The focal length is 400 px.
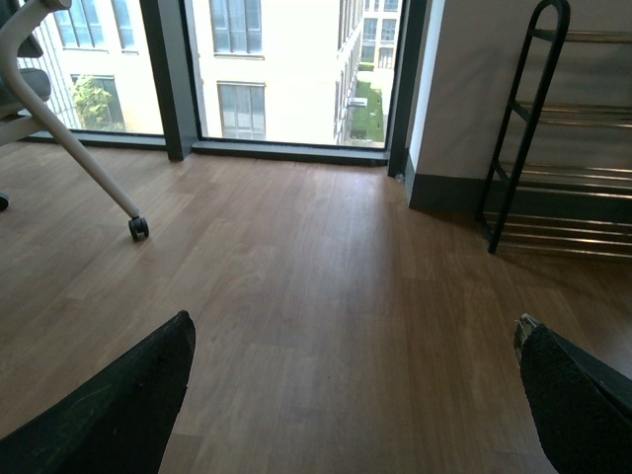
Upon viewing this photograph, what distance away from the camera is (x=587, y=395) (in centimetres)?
7.4

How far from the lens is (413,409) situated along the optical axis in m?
0.615

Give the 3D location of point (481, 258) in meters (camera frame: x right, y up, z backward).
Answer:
(0.407, -0.039, -0.960)

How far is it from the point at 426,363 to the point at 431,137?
0.680 metres

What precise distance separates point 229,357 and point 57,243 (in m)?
0.630

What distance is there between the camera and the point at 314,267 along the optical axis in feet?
3.041

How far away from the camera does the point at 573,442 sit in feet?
0.255

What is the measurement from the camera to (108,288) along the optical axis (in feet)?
2.790

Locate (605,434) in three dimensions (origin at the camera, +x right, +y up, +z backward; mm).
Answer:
(52, -35, -70)

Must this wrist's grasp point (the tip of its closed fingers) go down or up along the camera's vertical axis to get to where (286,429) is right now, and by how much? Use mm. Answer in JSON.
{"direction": "down", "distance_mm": 258}

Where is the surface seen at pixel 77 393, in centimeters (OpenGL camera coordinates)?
(-4.3, -2.7, -7.1)

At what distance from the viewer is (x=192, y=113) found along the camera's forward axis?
5.138 feet

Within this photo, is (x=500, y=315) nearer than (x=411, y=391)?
No

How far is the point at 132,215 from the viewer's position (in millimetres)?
1043

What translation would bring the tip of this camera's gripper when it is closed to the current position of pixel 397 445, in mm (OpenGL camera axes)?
(110, -273, -464)

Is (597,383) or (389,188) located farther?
(389,188)

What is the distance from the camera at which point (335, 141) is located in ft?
5.515

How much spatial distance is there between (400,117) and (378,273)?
65.2 cm

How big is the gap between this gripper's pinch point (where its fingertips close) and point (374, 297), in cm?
74.8

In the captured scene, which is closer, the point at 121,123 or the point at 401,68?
the point at 401,68

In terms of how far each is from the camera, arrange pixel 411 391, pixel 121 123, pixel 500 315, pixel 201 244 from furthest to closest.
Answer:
pixel 121 123, pixel 201 244, pixel 500 315, pixel 411 391

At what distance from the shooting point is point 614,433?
0.225 ft

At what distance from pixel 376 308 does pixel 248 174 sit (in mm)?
792

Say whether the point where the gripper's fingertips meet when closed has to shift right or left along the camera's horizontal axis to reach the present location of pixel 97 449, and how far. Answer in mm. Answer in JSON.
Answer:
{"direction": "left", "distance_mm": 44}

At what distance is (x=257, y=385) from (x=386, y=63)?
1.318 m

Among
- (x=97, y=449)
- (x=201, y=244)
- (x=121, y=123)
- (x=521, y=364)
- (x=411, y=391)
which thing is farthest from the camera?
(x=121, y=123)

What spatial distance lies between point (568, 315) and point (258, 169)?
1.060 m
